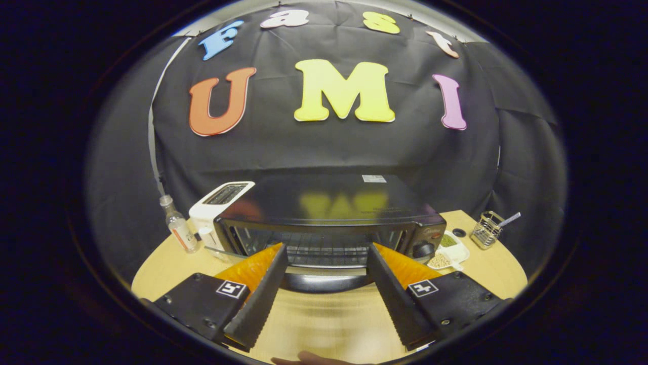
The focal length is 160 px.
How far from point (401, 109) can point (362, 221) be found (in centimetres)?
53.2

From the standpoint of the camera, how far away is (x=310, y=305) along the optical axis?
22.0 centimetres

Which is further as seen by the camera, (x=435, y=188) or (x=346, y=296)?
(x=435, y=188)

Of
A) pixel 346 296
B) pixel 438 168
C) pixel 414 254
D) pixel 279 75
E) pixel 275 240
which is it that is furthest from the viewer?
pixel 438 168

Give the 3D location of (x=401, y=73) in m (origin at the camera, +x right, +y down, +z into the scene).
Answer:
(0.293, -0.514, 0.445)

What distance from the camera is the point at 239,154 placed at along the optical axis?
51.6cm

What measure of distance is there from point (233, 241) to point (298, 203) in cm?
13.1

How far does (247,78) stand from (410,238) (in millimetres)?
724

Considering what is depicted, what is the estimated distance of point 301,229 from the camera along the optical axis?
7.52 inches

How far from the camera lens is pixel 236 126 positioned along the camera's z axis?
48.3 cm

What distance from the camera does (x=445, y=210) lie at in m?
0.632

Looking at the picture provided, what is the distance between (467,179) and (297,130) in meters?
0.798

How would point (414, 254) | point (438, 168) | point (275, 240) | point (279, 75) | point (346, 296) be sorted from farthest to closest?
1. point (438, 168)
2. point (279, 75)
3. point (275, 240)
4. point (346, 296)
5. point (414, 254)

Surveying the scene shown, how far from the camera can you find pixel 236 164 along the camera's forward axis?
525 millimetres

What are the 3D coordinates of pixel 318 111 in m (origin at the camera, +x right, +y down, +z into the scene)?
(-0.033, -0.282, 0.497)

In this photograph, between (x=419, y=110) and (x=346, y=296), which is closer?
(x=346, y=296)

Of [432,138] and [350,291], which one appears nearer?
[350,291]

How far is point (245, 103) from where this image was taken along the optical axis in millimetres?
459

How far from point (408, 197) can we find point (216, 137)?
0.647 m

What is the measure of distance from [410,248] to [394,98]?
569mm

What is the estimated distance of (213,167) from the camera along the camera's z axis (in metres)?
0.517

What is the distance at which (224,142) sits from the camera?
0.495 m

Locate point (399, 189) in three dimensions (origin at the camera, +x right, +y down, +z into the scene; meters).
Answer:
(0.134, 0.010, 0.288)
